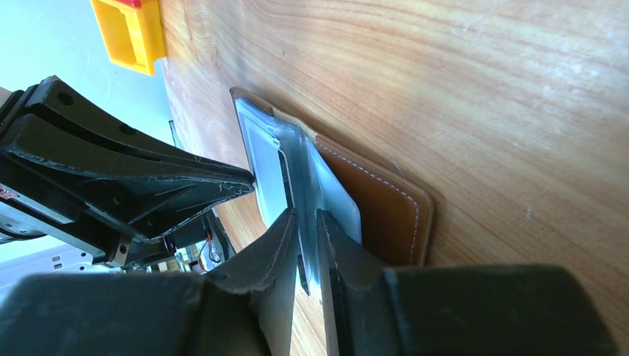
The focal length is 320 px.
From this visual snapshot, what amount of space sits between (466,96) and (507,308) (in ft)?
0.192

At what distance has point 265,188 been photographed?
0.197m

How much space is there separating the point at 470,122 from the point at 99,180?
191mm

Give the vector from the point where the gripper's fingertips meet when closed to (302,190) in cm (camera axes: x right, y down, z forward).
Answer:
(0.2, -1.1, 0.4)

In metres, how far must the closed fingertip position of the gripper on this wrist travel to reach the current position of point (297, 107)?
0.052

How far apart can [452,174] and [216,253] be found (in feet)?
1.702

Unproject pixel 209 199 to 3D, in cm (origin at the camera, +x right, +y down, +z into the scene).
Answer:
(-6.8, 1.5, 21.2)

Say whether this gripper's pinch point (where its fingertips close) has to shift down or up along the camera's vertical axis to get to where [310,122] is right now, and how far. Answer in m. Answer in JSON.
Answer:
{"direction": "up", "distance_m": 0.043}

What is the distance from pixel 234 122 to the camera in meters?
0.266

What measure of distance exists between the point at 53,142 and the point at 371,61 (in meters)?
0.154

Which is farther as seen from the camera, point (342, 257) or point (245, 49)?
point (245, 49)

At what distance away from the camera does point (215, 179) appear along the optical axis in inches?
7.69

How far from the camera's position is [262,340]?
64 millimetres

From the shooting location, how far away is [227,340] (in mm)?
48

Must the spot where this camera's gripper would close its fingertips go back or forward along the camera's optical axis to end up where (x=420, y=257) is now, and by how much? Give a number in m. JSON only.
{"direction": "back", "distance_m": 0.045}

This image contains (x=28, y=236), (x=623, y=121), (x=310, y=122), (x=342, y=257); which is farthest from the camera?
(x=28, y=236)

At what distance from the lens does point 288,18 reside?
0.140 meters

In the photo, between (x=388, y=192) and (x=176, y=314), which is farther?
(x=388, y=192)

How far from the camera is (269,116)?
164 millimetres

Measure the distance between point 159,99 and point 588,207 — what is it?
77.3 cm

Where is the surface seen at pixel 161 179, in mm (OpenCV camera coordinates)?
(-87, 2, 184)

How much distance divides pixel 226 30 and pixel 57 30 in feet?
1.738

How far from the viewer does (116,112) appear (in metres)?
0.671

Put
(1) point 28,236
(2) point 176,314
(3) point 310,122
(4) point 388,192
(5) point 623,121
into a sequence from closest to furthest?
(2) point 176,314 < (5) point 623,121 < (4) point 388,192 < (3) point 310,122 < (1) point 28,236

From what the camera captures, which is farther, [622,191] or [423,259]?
[423,259]

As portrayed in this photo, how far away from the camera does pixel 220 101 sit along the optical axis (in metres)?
0.286

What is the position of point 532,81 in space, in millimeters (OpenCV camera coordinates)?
(44, -19, 63)
